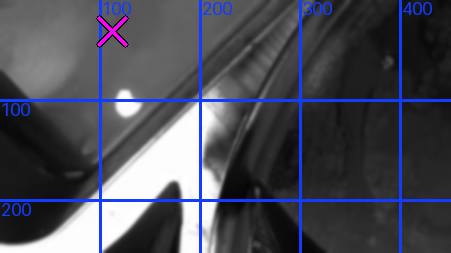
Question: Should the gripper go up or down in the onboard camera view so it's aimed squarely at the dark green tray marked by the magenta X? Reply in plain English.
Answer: Up, in its own frame.

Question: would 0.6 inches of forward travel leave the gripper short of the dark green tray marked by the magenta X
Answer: yes

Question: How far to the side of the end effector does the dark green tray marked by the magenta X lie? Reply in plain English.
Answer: From here, 1.5 inches left.

